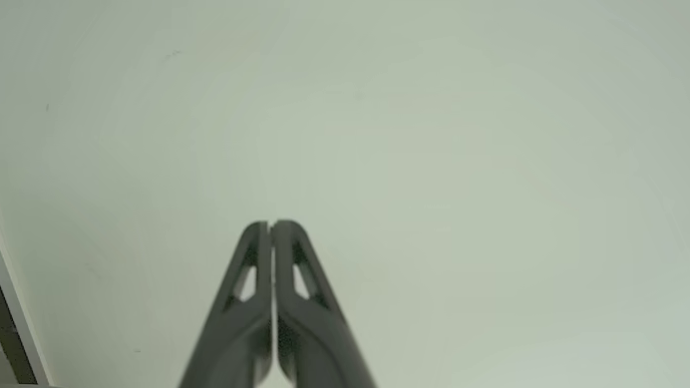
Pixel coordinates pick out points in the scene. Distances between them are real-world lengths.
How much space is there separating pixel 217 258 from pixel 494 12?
518 mm

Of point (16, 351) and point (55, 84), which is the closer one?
point (55, 84)

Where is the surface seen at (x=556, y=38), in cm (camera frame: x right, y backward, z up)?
(25.6, -64.3, 19.1)

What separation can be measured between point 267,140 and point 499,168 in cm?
33.0

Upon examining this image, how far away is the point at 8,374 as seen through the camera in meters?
0.828

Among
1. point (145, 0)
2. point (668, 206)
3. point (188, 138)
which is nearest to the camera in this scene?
point (145, 0)

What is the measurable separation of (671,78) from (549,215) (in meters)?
0.234

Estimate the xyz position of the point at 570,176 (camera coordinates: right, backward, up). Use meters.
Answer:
(0.316, -0.749, 0.025)

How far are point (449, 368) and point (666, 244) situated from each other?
408 mm

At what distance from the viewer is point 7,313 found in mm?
764

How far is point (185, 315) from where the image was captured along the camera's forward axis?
2.679ft

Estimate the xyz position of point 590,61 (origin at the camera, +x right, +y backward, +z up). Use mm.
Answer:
(304, -663, 166)

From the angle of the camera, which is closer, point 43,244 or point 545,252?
point 43,244

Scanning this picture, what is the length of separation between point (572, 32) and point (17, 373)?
3.528 ft

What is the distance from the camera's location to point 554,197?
30.22 inches

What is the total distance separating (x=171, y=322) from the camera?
0.824m

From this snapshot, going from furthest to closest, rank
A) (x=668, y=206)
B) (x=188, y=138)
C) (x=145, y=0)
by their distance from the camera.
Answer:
1. (x=668, y=206)
2. (x=188, y=138)
3. (x=145, y=0)

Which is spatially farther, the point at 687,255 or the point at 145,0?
the point at 687,255

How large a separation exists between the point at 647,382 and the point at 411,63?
2.695 feet

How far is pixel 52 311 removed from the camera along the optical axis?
78.3 cm

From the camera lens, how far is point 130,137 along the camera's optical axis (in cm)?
63.5

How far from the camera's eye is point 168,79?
60.2 centimetres

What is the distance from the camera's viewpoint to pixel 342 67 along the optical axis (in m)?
0.628
